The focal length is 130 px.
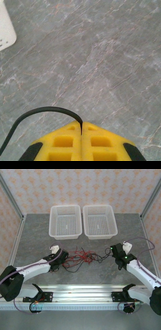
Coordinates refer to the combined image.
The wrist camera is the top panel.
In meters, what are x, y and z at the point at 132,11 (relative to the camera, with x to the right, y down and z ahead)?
(0.107, -0.141, 0.263)

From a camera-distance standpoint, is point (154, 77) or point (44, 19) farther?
point (44, 19)

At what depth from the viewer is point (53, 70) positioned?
23.3 centimetres

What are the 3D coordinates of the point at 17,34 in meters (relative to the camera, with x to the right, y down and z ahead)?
(-0.127, -0.093, 0.264)

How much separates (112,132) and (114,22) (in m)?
0.202

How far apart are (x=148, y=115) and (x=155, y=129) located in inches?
0.83

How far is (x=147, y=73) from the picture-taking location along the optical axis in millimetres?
219

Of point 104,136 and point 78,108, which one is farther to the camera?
point 78,108

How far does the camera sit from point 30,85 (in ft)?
0.743

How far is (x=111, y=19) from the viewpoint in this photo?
260mm

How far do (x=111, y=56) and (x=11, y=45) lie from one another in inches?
7.39

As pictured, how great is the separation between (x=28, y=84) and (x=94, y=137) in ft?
0.610

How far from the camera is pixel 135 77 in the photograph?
0.217 metres

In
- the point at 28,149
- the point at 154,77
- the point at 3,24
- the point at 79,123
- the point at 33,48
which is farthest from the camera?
the point at 33,48

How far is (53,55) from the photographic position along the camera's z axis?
243 millimetres

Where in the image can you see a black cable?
(41, 110)

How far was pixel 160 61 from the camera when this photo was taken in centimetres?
22.3

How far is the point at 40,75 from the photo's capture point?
0.231 metres
